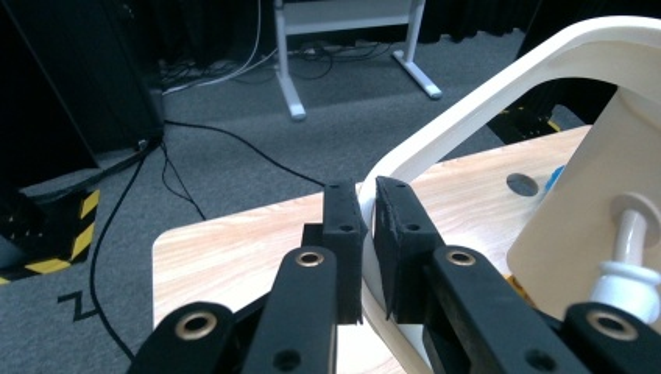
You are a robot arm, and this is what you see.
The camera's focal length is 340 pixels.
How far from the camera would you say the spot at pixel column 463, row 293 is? 2.4 in.
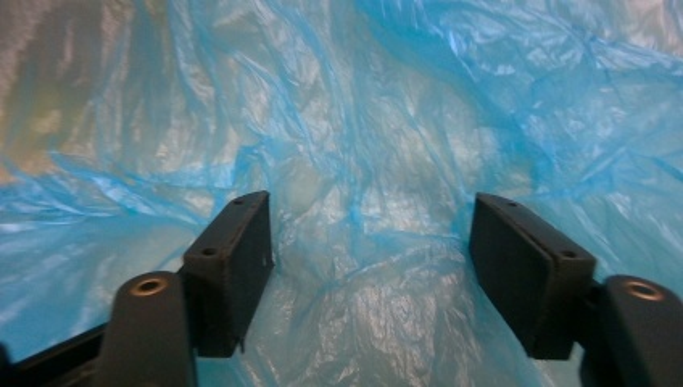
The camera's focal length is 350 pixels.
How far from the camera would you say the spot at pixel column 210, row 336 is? 2.7 in.
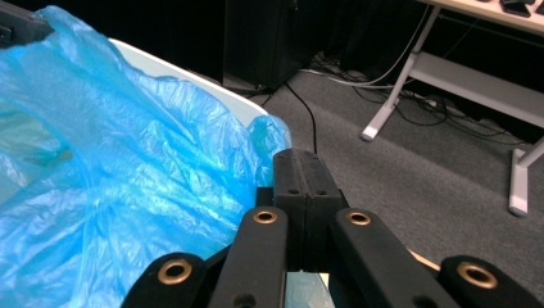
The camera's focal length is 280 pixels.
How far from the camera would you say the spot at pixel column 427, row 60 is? 58.9 in.
